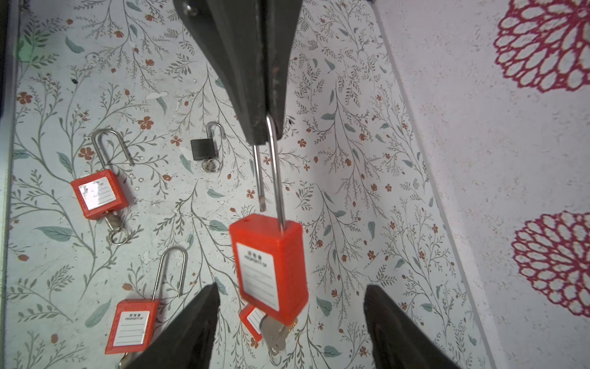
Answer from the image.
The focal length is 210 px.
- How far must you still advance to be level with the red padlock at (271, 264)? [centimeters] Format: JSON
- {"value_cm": 1}
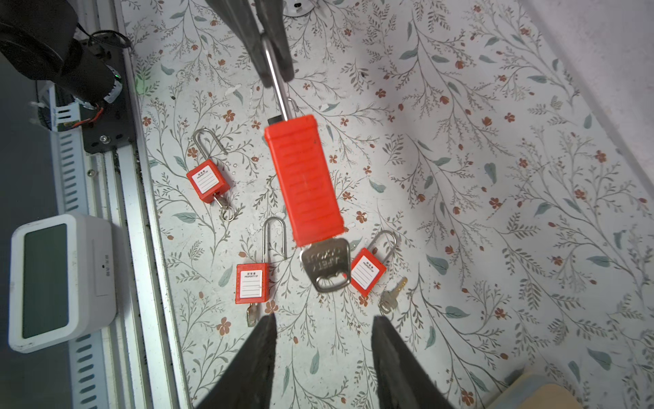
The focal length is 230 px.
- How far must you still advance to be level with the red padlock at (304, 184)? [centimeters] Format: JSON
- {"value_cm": 2}
